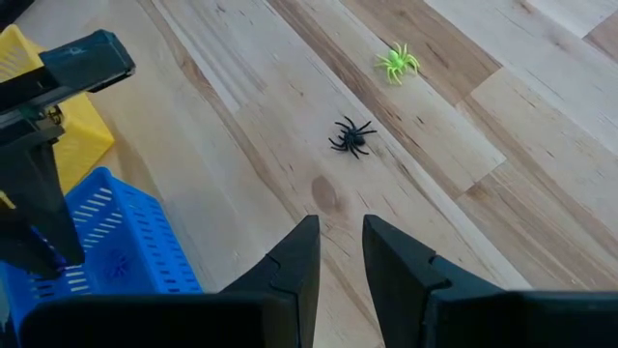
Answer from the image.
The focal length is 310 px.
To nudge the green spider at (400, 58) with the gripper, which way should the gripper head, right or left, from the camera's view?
right

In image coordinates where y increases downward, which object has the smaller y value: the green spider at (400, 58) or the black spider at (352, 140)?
the green spider

